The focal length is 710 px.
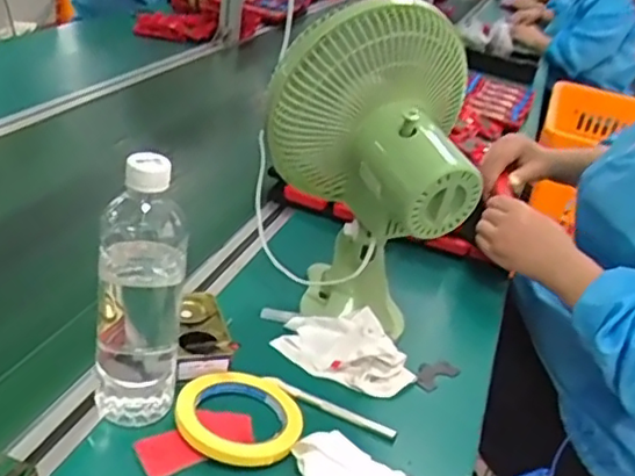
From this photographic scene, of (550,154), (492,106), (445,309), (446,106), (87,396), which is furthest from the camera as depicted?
(492,106)

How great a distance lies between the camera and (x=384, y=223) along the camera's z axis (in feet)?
2.149

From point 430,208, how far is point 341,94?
0.130 meters

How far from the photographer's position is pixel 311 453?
549 mm

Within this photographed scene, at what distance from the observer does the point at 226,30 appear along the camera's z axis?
1712mm

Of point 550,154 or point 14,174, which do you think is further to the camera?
point 14,174

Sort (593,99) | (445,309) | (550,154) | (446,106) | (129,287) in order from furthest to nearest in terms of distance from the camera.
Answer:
(593,99)
(550,154)
(445,309)
(446,106)
(129,287)

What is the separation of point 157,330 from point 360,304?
0.886ft

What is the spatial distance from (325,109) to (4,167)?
1083 millimetres

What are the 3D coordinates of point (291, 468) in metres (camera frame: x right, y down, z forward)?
(-0.020, 0.183, 0.556)

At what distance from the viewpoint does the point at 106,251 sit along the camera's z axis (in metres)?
0.506

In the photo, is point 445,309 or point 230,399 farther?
point 445,309

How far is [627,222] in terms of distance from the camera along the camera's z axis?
2.782 ft

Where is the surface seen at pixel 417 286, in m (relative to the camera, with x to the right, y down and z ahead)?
(0.119, 0.058, 0.841)

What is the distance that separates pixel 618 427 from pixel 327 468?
50.0cm

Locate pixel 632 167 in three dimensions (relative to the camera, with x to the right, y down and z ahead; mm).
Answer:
(396, -88, 884)

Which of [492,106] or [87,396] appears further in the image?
[492,106]

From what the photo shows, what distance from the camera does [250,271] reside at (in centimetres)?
81.8

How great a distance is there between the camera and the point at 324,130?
0.655 metres

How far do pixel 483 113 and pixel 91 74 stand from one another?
1253mm

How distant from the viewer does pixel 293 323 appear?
0.713 meters

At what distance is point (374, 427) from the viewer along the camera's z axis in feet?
2.010

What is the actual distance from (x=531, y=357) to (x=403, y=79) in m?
0.442
